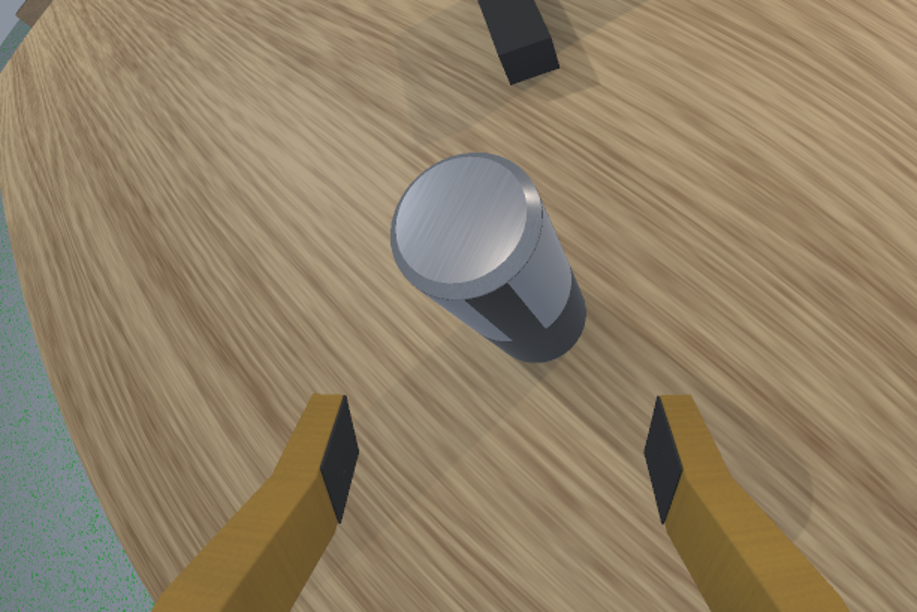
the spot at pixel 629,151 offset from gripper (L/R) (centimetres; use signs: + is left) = -8
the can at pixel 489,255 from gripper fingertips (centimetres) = 6
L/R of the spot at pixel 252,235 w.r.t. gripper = left
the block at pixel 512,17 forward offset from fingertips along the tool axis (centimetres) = 28
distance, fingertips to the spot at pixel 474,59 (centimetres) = 31
